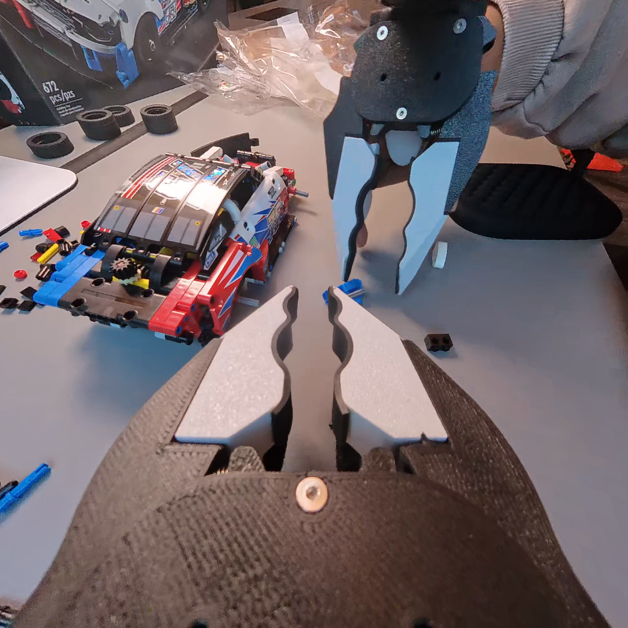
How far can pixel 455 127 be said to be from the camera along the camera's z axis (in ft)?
0.508

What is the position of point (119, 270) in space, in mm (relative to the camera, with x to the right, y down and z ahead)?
(-110, -25, 148)

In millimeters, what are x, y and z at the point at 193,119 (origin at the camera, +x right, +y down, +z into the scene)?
(-188, -303, 410)

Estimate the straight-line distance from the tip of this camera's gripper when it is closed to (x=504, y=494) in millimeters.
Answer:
118

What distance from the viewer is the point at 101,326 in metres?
0.195

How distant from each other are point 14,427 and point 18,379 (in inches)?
1.28

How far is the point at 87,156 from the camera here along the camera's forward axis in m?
0.332

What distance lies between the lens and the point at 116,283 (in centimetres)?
15.7

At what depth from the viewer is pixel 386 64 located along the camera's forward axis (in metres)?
0.155

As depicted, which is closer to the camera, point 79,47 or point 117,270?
point 117,270

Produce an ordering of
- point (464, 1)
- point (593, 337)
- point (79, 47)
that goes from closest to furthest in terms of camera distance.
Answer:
point (464, 1) < point (593, 337) < point (79, 47)

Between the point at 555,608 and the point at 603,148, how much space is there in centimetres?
37.6

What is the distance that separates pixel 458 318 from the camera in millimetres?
214

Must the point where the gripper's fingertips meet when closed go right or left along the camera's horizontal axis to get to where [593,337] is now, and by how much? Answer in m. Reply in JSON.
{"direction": "right", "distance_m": 0.220}

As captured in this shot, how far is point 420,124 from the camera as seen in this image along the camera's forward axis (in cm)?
15.9

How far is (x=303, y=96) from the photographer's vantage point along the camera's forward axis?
406 mm

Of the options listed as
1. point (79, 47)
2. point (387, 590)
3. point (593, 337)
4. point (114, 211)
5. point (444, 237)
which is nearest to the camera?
point (387, 590)

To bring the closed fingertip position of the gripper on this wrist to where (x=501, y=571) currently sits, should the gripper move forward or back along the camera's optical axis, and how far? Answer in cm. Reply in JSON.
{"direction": "back", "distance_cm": 11.1}

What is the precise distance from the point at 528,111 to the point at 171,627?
33.4 centimetres

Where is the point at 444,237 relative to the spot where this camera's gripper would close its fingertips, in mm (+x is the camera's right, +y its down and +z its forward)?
(134, -64, 118)

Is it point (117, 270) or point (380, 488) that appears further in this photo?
point (117, 270)

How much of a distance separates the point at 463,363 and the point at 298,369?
12.0cm

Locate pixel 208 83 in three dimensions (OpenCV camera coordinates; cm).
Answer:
(-18.1, -39.4, 45.0)

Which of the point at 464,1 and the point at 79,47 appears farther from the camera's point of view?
the point at 79,47

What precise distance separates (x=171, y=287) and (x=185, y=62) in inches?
22.32

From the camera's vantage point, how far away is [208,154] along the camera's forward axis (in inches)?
10.02

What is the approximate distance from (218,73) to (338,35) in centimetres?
22.2
